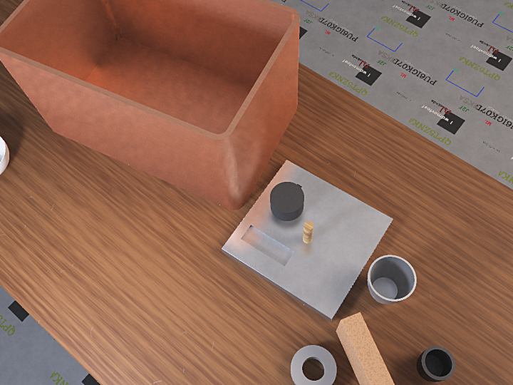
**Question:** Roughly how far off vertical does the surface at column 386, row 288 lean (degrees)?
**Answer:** 90°

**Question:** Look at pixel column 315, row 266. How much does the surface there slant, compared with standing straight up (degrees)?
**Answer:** 90°

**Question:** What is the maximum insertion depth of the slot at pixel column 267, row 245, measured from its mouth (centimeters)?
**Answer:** 0.7 centimetres

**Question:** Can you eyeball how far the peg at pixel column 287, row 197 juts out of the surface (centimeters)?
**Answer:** 3.3 centimetres

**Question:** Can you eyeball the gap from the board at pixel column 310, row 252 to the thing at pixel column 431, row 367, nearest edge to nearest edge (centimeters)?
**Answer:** 12.7 centimetres

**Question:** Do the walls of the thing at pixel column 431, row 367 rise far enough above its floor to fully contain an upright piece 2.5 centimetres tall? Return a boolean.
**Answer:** True

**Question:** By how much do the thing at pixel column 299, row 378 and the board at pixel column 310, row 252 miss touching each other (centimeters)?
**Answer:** 4.2 centimetres

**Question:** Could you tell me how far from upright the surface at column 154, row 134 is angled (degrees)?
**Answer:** 0°

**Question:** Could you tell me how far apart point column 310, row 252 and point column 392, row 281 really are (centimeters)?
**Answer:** 13.0 centimetres

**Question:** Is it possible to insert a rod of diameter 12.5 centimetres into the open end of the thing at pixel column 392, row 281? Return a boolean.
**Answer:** False

